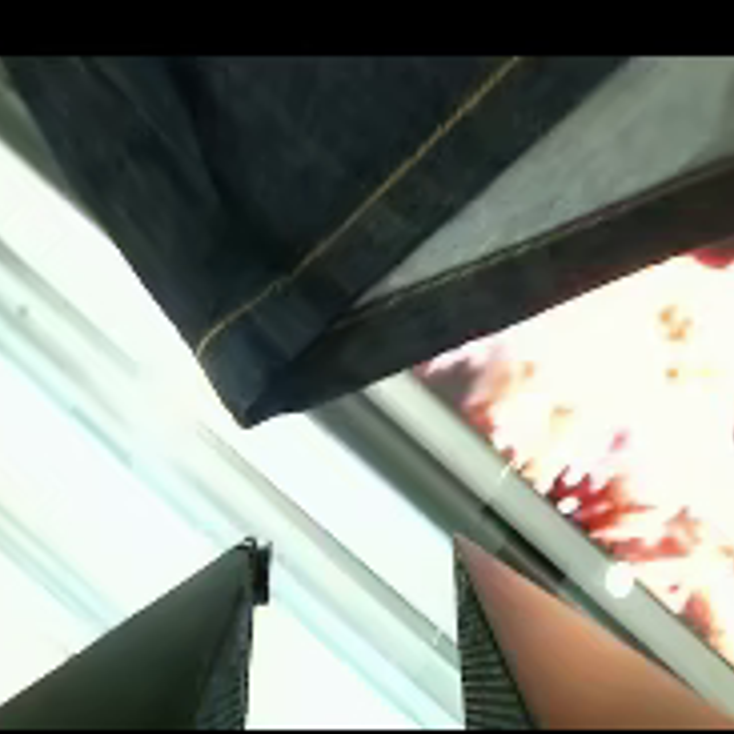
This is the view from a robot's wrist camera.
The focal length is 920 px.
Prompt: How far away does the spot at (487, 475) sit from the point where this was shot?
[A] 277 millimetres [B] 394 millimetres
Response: [A]

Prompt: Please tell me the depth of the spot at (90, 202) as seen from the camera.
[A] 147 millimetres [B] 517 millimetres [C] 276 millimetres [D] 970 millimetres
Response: [C]

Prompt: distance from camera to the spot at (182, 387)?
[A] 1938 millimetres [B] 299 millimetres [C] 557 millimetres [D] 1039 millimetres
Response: [B]

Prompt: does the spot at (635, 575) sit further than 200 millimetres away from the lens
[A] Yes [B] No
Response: [A]

